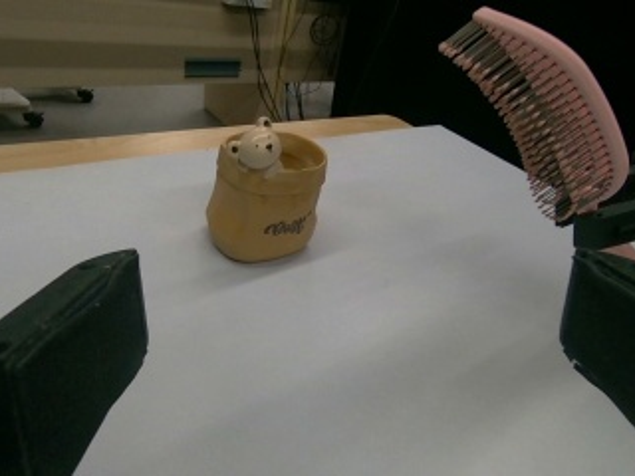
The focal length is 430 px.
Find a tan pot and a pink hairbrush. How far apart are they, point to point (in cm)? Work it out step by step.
Tan pot: at (262, 209), depth: about 29.5 cm
Pink hairbrush: at (530, 74), depth: about 18.7 cm
Offset across the image: about 13.8 cm
Depth offset = 29.5 - 18.7 = 10.8 cm
Total distance = sqrt(offset across the image^2 + depth offset^2) = sqrt(13.8^2 + 10.8^2) = 17.5 cm
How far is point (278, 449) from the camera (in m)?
0.212
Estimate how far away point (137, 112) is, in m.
2.012
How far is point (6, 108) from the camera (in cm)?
161.5
